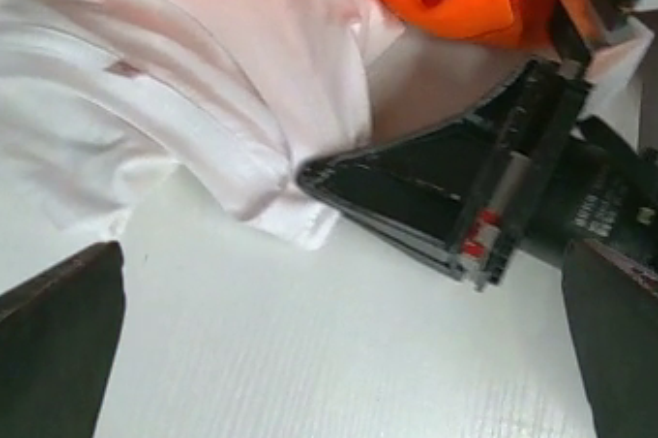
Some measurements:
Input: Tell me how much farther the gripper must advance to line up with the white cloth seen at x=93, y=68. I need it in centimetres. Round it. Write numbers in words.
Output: sixteen centimetres
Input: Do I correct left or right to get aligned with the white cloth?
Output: left
